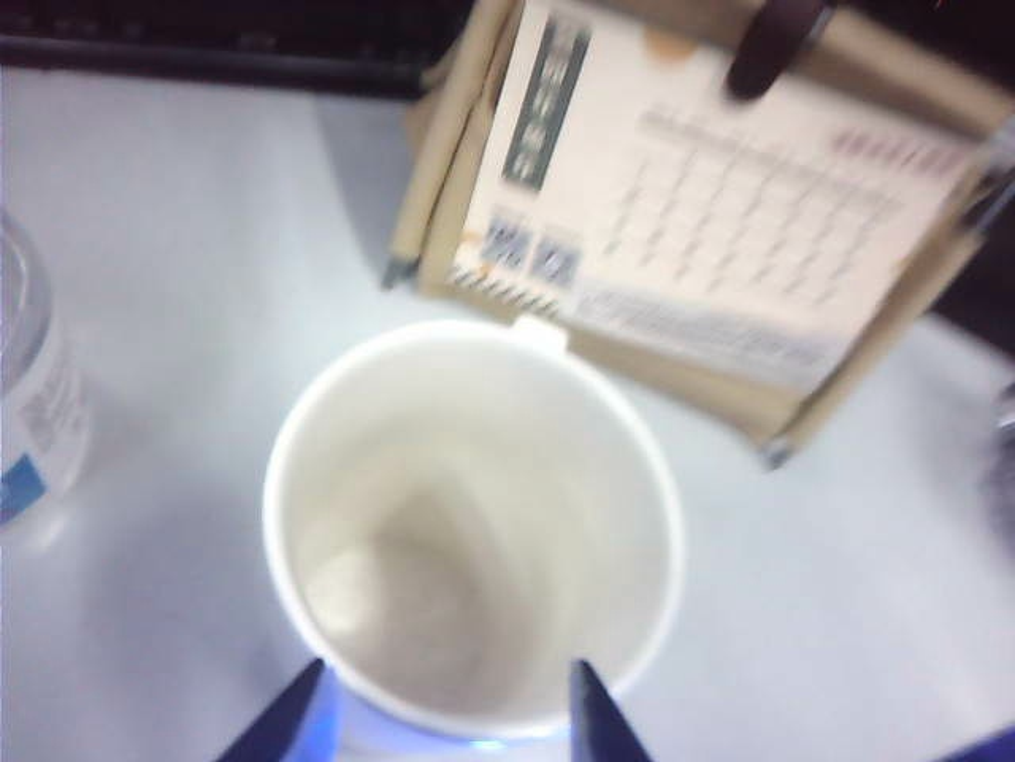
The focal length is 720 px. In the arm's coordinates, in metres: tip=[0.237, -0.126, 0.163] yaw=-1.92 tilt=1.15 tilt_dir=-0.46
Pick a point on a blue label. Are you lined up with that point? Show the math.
Blue label: pixel (22, 488)
Going straight down, the gripper lands at: (419, 713)
Error right in the image ≈ -0.108 m
Error up in the image ≈ 0.068 m
Image right, in the arm's axes = (cos(yaw), sin(yaw)) = (cos(-1.92), sin(-1.92)) = (-0.342, -0.940)
Image up, in the arm's axes = (-sin(yaw), cos(yaw)) = (0.940, -0.342)
Move = error right * image right + error up * image up = -0.108 * (-0.342, -0.940) + 0.068 * (0.940, -0.342) = (0.101, 0.078) m
New position = tip + move = (0.237, -0.126) + (0.101, 0.078) = (0.338, -0.048) m
Distance to move = sqrt(0.101^2 + 0.078^2) = 0.128 m
Lined up (within 0.02 m)? 0.128 >= 0.02, so no
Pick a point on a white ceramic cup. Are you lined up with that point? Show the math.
White ceramic cup: pixel (473, 532)
Going straight down, the gripper lands at: (419, 713)
Error right in the image ≈ 0.021 m
Error up in the image ≈ 0.070 m
Image right, in the arm's axes = (cos(yaw), sin(yaw)) = (cos(-1.92), sin(-1.92)) = (-0.342, -0.940)
Image up, in the arm's axes = (-sin(yaw), cos(yaw)) = (0.940, -0.342)
Move = error right * image right + error up * image up = 0.021 * (-0.342, -0.940) + 0.070 * (0.940, -0.342) = (0.059, -0.044) m
New position = tip + move = (0.237, -0.126) + (0.059, -0.044) = (0.296, -0.170) m
Distance to move = sqrt(0.059^2 + (-0.044)^2) = 0.074 m
Lined up (within 0.02 m)? 0.074 >= 0.02, so no
